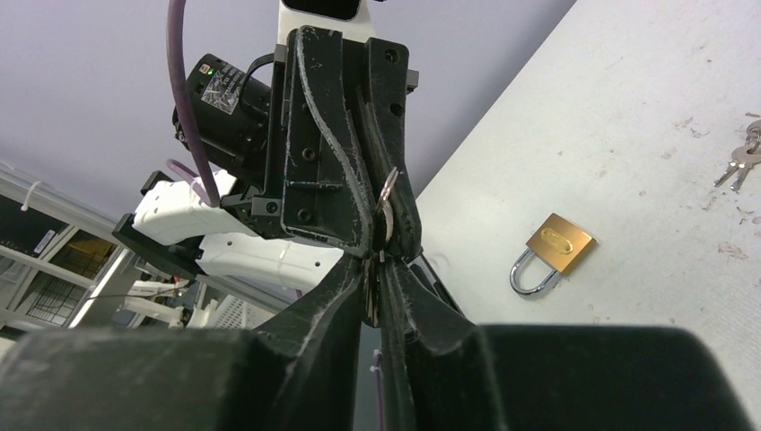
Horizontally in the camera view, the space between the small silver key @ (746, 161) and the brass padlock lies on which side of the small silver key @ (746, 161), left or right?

left

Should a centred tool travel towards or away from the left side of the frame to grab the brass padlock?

away from

